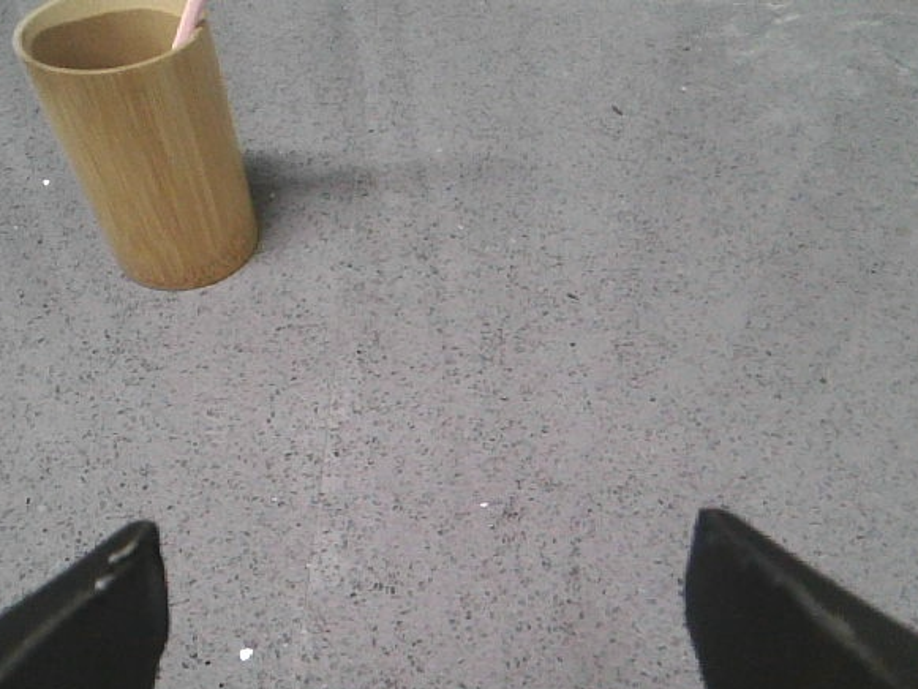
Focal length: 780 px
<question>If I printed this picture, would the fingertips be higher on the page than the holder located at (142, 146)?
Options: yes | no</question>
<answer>no</answer>
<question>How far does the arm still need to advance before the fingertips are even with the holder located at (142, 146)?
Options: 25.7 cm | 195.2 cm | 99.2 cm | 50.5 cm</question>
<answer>25.7 cm</answer>
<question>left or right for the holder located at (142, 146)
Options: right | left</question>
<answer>left</answer>
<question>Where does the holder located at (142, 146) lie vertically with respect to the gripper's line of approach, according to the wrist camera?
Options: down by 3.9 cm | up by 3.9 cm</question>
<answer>up by 3.9 cm</answer>
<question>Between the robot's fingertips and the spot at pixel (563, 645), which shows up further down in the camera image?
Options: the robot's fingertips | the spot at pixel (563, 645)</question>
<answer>the spot at pixel (563, 645)</answer>
